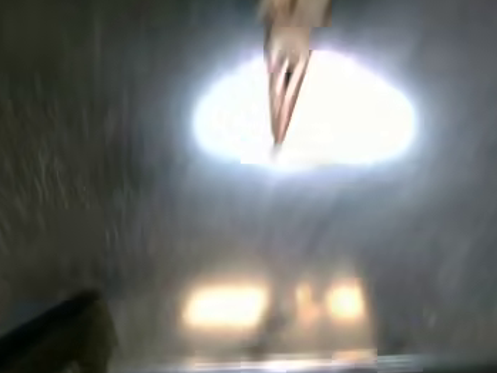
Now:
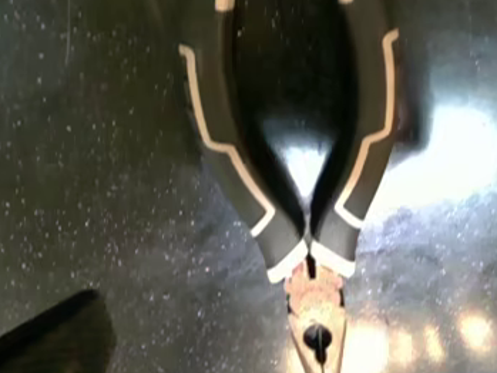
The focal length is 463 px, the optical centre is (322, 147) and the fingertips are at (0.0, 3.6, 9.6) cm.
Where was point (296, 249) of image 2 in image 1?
out of view
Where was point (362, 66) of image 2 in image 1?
out of view
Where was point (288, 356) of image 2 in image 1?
[254, 71]
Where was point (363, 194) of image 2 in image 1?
out of view
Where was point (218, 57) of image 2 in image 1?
out of view
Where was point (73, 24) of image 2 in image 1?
out of view
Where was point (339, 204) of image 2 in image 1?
out of view
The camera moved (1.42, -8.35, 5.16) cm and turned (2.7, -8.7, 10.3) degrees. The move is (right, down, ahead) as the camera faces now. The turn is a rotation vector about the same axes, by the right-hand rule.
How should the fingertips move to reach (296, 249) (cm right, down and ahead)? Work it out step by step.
Same point in image 1: out of view, so can't triangulate
Depth ≈ 13.5 cm
Right of the camera = (x - centre x) × depth / focal length = (296 - 322) × 13.5 / 463 = -0.8 cm
Down from the camera = (y - centre y) × depth / focal length = (249 - 147) × 13.5 / 463 = 3.0 cm
From the fingertips = (right, down, depth) - fingertips = (-0.8, 3.0, 13.5) - (0.0, 3.6, 9.6) = (-0.8, -0.6, 3.9) cm
If I closed now, would that point be between the fingertips? no
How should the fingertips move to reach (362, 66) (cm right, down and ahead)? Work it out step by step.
Same point in image 1: out of view, so can't triangulate
Depth ≈ 11.7 cm
Right of the camera = (x - centre x) × depth / focal length = (362 - 322) × 11.7 / 463 = 1.0 cm
Down from the camera = (y - centre y) × depth / focal length = (66 - 147) × 11.7 / 463 = -2.0 cm
From the fingertips = (right, down, depth) - fingertips = (1.0, -2.0, 11.7) - (0.0, 3.6, 9.6) = (1.0, -5.6, 2.1) cm
If I closed now, would that point be between the fingertips? no
